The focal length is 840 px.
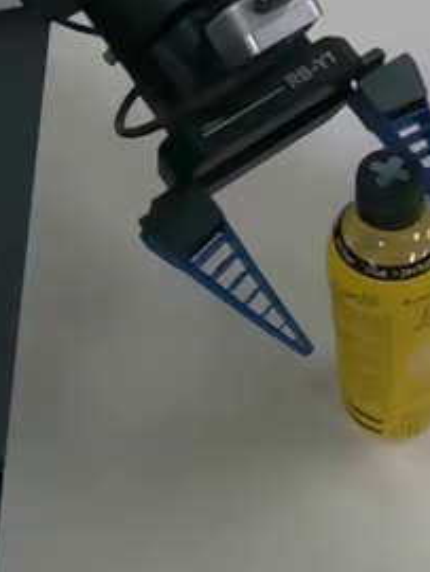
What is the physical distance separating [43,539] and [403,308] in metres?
0.23

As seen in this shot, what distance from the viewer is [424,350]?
1.319 ft

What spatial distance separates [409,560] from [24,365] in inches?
9.71

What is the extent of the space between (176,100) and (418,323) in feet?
0.48

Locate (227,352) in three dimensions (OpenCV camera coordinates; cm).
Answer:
(0.8, 3.9, 52.1)

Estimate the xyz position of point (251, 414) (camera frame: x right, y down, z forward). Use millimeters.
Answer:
(22, 72, 498)

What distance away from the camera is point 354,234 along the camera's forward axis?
35.4 centimetres

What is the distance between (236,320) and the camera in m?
0.53

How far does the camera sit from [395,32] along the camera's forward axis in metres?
0.65

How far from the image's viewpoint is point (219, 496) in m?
0.47

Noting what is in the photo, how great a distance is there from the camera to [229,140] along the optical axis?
322 millimetres

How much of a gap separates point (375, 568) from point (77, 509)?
0.520 feet

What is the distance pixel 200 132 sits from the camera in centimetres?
32.7

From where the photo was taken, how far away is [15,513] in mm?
475

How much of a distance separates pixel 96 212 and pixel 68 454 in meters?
0.18

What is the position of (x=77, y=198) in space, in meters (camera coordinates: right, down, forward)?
(-0.098, -0.064, 0.603)

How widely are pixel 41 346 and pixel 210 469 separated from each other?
0.434 feet

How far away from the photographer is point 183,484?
478 millimetres
